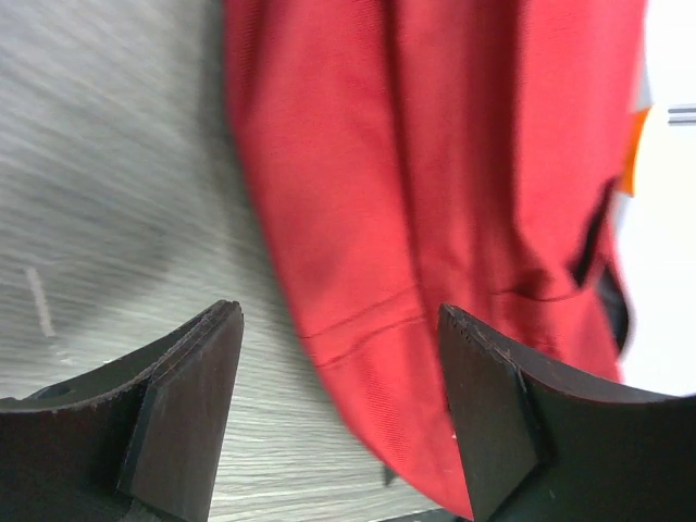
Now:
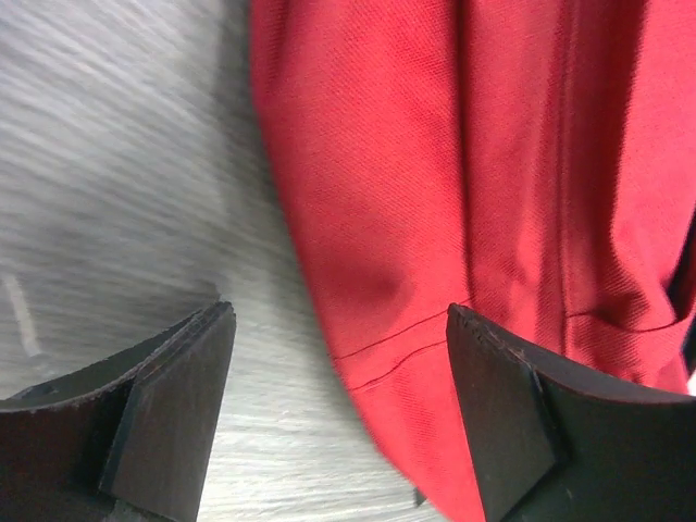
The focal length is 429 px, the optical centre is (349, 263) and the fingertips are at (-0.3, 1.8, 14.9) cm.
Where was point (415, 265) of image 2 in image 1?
[370, 256]
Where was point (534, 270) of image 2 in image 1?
[465, 257]
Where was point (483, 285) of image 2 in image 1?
[427, 272]
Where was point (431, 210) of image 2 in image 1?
[379, 211]
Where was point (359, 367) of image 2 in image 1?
[325, 345]
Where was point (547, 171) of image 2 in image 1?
[467, 176]
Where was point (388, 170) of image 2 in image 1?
[343, 178]
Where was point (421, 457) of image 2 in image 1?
[386, 435]
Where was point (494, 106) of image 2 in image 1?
[422, 124]
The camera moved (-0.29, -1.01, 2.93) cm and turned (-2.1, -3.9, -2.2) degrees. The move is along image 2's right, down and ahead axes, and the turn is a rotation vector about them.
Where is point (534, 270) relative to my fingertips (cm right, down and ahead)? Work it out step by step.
Same point in image 1: (465, 257)
Lens distortion: small
With the camera's turn undone = (465, 257) rotated by (2.1, 3.9, 2.2) degrees = (498, 246)
Shift in x = 498 - 534 = -36 px
Pixels from centre = 498 - 349 = 149 px
Depth = (focal length * move right - pixels from centre * move ahead) / shift = (429 * (-0.29) - 149 * 2.93) / (-36) = (-124.41 - 436.57) / (-36) = -560.98 / (-36) = 15.6 cm
Right of the camera = (x - centre x) * depth / focal length = (534 - 349) * 15.6 / 429 = 6.7 cm
Down from the camera = (y - centre y) * depth / focal length = (270 - 263) * 15.6 / 429 = 0.3 cm
Offset = (right, down, depth) - fingertips = (6.7, 0.3, 15.6) - (-0.3, 1.8, 14.9) = (7.0, -1.5, 0.7) cm
Would closing now pinch that exact spot? no
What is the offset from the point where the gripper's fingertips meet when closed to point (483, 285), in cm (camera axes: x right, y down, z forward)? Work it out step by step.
Same point in image 1: (427, 272)
Lens distortion: small
With the camera's turn undone = (427, 272) rotated by (2.1, 3.9, 2.2) degrees = (457, 260)
Shift in x = 457 - 483 = -26 px
Pixels from centre = 457 - 349 = 108 px
Depth = (focal length * move right - pixels from centre * move ahead) / shift = (429 * (-0.29) - 108 * 2.93) / (-26) = (-124.41 - 316.44) / (-26) = -440.85 / (-26) = 17.0 cm
Right of the camera = (x - centre x) * depth / focal length = (483 - 349) * 17.0 / 429 = 5.3 cm
Down from the camera = (y - centre y) * depth / focal length = (285 - 263) * 17.0 / 429 = 0.9 cm
Offset = (right, down, depth) - fingertips = (5.3, 0.9, 17.0) - (-0.3, 1.8, 14.9) = (5.6, -0.9, 2.1) cm
Would closing now pinch that exact spot? no
